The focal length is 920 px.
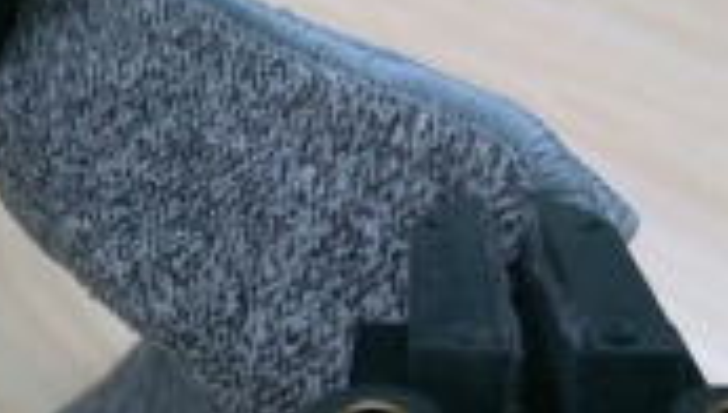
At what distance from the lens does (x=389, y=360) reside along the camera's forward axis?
0.09 m

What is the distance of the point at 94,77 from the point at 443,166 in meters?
0.07

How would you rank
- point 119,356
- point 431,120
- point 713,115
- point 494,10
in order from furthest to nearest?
1. point 494,10
2. point 713,115
3. point 119,356
4. point 431,120

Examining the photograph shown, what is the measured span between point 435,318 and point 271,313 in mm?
57

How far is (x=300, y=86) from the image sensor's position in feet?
0.43

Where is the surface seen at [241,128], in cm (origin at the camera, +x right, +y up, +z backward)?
(-1.8, 1.2, -13.8)

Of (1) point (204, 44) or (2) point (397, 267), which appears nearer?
(2) point (397, 267)

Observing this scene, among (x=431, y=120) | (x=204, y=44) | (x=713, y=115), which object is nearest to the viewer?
(x=431, y=120)

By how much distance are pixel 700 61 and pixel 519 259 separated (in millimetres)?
271

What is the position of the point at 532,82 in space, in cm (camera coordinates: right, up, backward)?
(6.3, 4.6, -33.8)

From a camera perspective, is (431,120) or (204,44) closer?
(431,120)

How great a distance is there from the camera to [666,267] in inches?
10.61

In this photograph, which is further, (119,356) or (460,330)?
(119,356)

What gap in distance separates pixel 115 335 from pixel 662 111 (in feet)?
0.65

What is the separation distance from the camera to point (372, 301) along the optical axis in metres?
0.12

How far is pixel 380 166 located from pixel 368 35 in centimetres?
25.3

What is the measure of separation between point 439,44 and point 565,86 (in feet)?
0.18

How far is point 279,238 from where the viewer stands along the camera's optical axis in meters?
0.13

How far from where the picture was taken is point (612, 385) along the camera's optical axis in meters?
0.07

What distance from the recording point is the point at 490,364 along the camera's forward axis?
76 mm

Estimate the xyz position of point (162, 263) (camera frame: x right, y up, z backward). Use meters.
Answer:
(-0.032, -0.009, -0.149)

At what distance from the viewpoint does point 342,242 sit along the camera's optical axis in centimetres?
12.5

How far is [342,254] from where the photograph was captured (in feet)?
0.41
